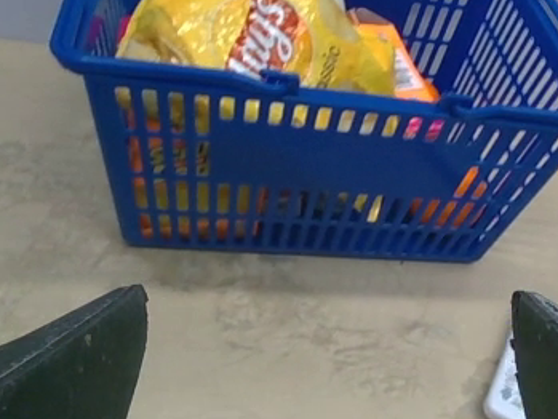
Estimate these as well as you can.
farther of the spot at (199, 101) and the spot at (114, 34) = The spot at (114, 34)
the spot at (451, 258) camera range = 22 inches
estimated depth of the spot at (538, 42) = 21 inches
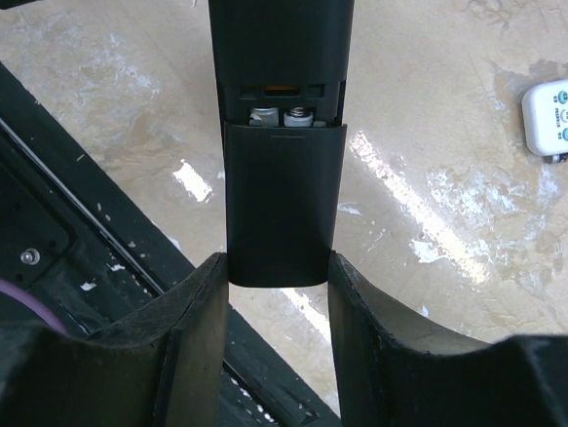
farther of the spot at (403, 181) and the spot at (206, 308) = The spot at (403, 181)
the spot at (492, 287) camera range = 11 inches
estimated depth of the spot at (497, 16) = 11 inches
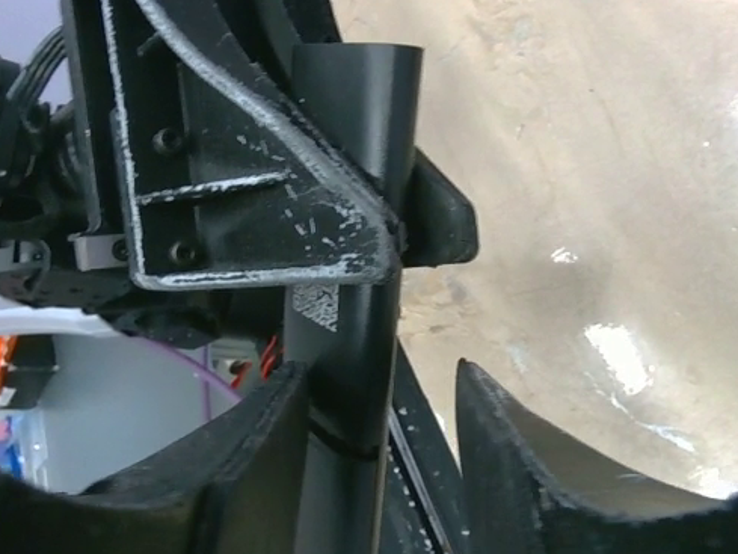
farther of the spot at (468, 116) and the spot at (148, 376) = The spot at (148, 376)
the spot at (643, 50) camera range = 12 inches
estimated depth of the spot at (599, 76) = 13 inches
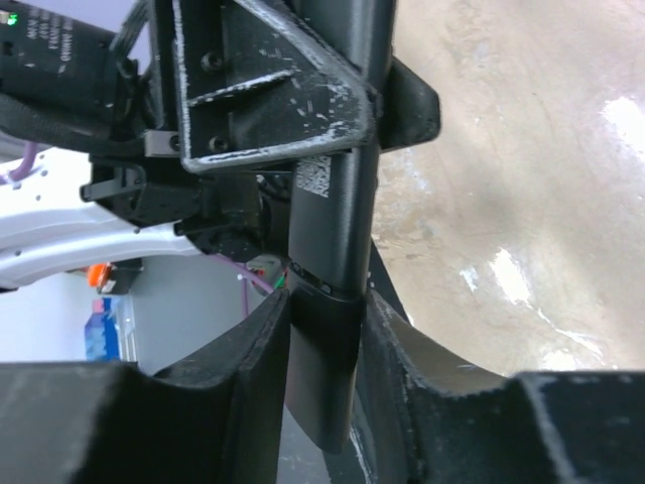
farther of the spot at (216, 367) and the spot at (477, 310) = The spot at (477, 310)
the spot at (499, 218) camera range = 13 inches
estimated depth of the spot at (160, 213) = 11 inches
